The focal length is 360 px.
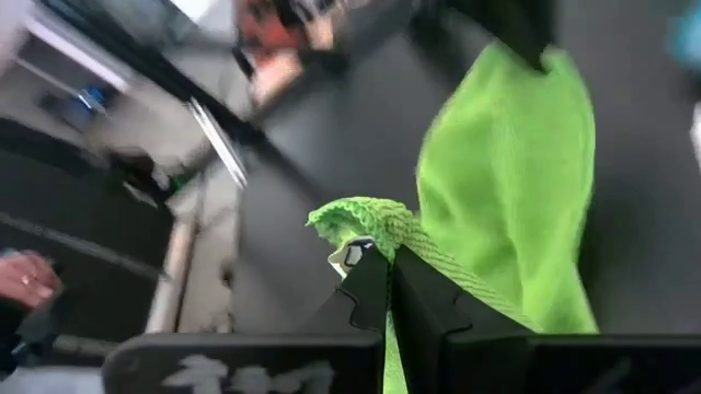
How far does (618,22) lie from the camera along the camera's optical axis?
0.970ft

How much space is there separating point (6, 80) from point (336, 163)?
15.724ft

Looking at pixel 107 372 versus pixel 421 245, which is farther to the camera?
pixel 421 245

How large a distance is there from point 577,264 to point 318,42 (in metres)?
0.49

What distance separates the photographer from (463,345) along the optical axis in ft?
0.17

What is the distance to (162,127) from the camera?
326.7 cm

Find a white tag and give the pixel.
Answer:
(353, 255)

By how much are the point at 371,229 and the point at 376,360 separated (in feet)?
0.22

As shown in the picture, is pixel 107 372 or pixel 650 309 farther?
pixel 650 309

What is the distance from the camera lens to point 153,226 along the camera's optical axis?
2.54 meters

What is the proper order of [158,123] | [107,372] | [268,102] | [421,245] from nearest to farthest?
1. [107,372]
2. [421,245]
3. [268,102]
4. [158,123]

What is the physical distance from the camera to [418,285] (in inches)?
3.02

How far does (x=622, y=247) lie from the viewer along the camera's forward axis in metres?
0.22

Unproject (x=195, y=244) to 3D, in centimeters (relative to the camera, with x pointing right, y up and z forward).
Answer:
(-109.9, -31.9, 248.7)

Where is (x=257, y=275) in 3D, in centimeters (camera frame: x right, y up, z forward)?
(-11.5, -9.3, 43.2)

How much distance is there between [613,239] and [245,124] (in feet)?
1.86

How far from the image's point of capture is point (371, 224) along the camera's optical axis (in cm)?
10.2

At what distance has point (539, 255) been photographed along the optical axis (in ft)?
0.69
